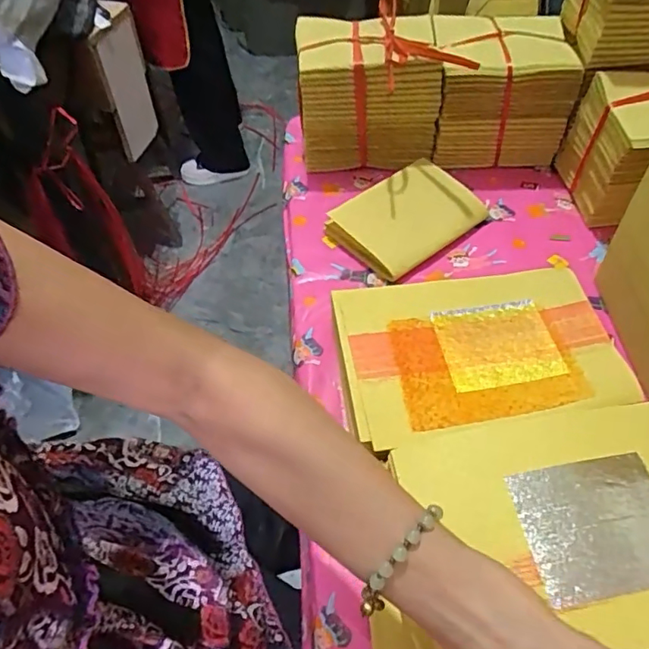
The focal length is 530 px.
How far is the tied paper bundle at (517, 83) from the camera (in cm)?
68.1
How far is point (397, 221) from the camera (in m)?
0.61
